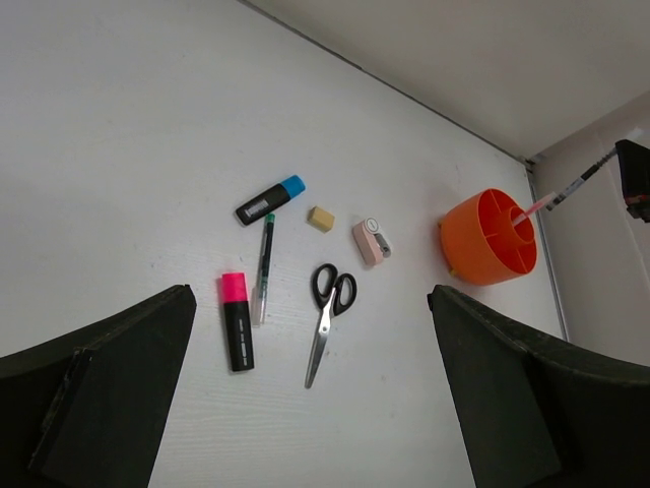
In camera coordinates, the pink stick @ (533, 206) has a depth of 60.6 cm.
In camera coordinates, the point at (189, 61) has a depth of 51.9 cm.
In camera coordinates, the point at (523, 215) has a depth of 61.7 cm.
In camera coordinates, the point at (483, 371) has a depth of 10.2 cm.
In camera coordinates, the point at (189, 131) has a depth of 48.4 cm.
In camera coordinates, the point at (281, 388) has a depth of 43.5 cm.
